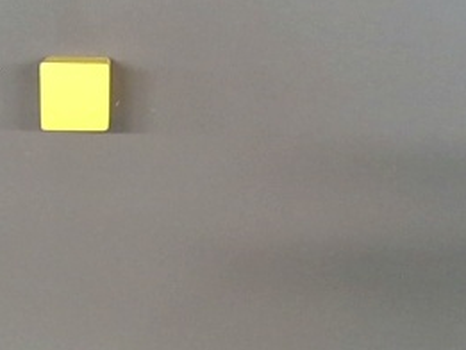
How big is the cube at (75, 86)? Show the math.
Actual span: about 5.4 cm
Edge pixels: (75, 56), (75, 131)
Span in the image = 131 - 56 = 75 px
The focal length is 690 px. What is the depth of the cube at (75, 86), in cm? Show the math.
Depth = focal length * actual span / span in the image = 690 * 5.4 / 75 = 49.7 cm
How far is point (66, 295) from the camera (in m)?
0.59
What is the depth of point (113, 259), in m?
0.59
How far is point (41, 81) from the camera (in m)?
0.50
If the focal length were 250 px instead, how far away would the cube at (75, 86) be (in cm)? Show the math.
Depth = focal length * actual span / span in the image = 250 * 5.4 / 75 = 18.0 cm
